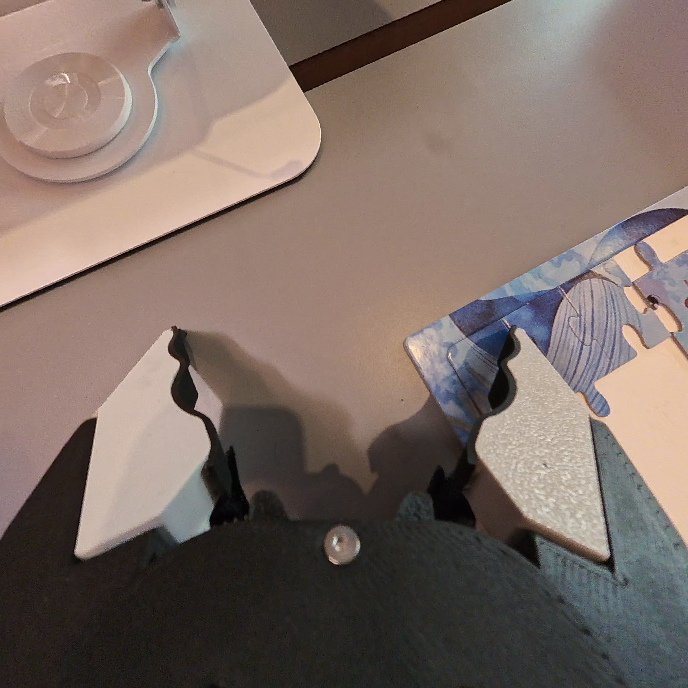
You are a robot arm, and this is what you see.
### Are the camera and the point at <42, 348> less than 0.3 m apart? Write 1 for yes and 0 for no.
1

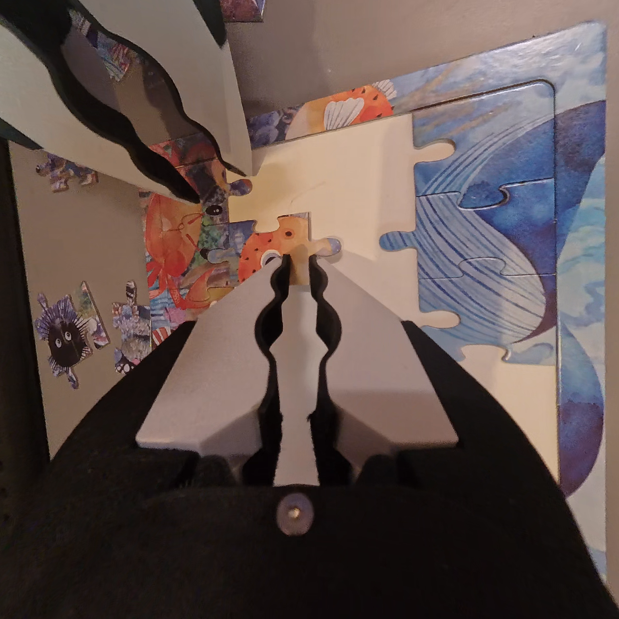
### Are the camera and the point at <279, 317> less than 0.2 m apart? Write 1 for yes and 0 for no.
1

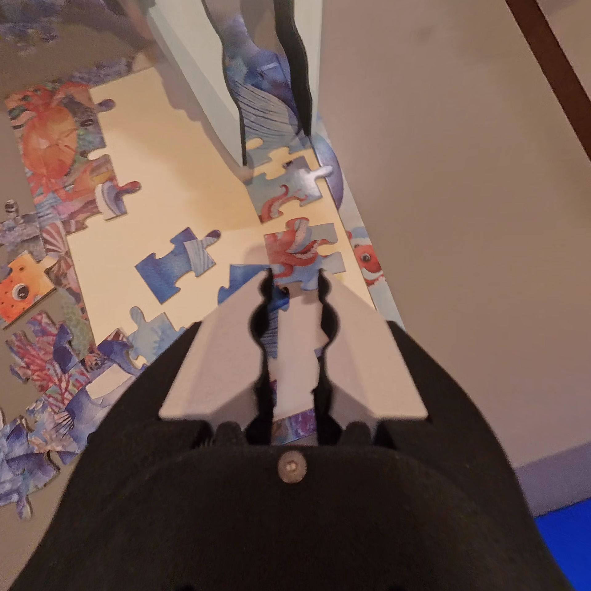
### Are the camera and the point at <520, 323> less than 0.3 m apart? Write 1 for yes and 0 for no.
1

